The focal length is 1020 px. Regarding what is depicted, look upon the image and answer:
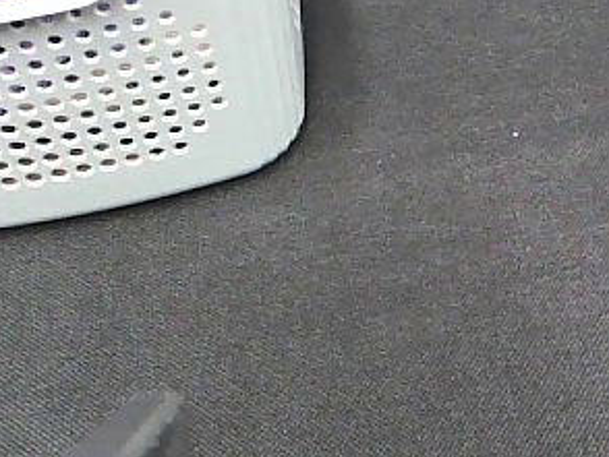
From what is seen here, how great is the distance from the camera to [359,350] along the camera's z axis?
418 millimetres

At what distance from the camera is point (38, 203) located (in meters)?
0.466

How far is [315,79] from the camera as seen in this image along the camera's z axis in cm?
52.3

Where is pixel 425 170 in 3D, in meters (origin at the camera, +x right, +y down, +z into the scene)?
(0.057, -0.027, 0.475)

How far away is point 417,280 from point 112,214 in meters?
0.145

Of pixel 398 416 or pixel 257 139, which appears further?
pixel 257 139

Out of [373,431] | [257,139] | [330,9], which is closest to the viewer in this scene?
[373,431]

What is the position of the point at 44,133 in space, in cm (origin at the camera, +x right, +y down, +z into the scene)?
(-10.5, -3.9, 43.2)

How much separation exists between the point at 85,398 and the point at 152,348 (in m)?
0.032

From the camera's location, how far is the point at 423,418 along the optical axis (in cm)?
39.5

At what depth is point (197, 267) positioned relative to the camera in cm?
45.5

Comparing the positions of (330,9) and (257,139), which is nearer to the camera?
(257,139)

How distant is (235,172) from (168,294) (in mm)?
64

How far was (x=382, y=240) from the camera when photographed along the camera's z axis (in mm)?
452

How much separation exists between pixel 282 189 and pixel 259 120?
40 mm

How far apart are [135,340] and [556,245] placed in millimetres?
183

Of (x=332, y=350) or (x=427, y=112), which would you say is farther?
(x=427, y=112)

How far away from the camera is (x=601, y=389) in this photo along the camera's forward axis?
0.392m

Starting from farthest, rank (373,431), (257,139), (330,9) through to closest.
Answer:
(330,9) > (257,139) > (373,431)

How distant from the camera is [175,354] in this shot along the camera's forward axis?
0.428 metres

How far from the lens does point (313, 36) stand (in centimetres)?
54.5

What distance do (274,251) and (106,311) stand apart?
74 mm

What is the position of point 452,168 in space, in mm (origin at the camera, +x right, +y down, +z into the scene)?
(69, -28, 473)
